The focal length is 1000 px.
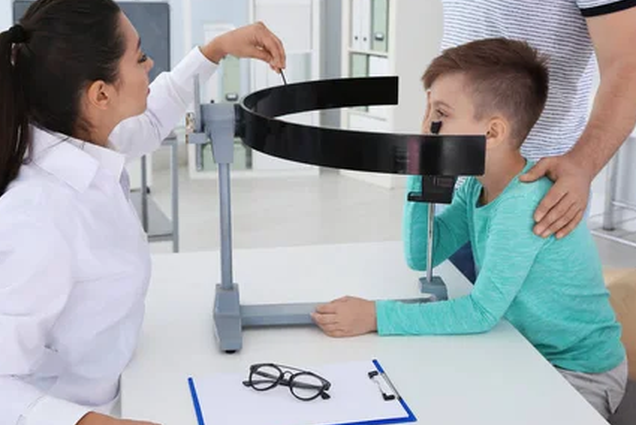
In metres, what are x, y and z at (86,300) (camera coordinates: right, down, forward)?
(-0.34, 0.13, 1.46)

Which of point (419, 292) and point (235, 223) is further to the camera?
point (235, 223)

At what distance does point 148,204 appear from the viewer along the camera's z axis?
392cm

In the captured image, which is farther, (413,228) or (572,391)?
(413,228)

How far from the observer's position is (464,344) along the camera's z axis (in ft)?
5.12

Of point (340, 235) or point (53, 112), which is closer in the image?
point (53, 112)

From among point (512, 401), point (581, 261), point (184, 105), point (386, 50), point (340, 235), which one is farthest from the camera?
point (386, 50)

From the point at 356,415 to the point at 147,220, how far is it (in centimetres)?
244

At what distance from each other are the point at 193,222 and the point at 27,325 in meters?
3.26

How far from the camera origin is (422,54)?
5.26 m

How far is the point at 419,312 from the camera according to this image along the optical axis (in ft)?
5.23

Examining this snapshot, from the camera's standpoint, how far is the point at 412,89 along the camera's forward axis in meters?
5.26

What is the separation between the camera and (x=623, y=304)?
195 cm

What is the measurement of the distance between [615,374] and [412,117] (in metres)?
3.72

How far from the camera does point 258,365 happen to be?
144cm

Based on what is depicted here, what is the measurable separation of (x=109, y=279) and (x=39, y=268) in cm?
15

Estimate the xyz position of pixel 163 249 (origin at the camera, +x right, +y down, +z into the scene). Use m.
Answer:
(-0.65, 0.16, 4.21)

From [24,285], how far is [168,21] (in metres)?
2.49

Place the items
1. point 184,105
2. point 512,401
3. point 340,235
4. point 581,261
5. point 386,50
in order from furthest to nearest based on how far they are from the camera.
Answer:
point 386,50 → point 340,235 → point 184,105 → point 581,261 → point 512,401

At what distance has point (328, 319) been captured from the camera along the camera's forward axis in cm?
159

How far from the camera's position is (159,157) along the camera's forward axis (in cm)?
560

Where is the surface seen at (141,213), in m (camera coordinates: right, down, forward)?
(-0.66, 0.00, 3.69)

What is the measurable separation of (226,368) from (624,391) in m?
0.73
